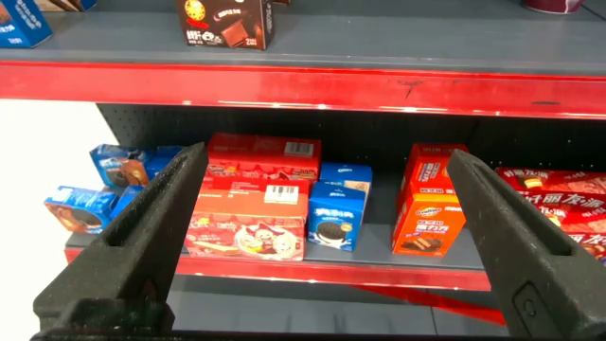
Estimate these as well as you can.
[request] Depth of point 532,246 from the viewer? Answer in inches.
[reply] roughly 3.2 in
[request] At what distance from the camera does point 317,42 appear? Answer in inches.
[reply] roughly 13.1 in
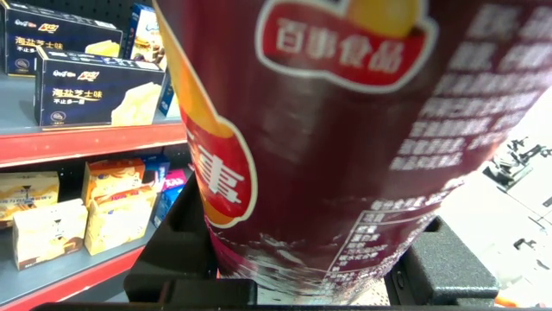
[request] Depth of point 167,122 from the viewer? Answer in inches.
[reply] roughly 20.3 in
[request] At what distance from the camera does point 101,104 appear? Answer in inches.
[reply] roughly 16.1 in
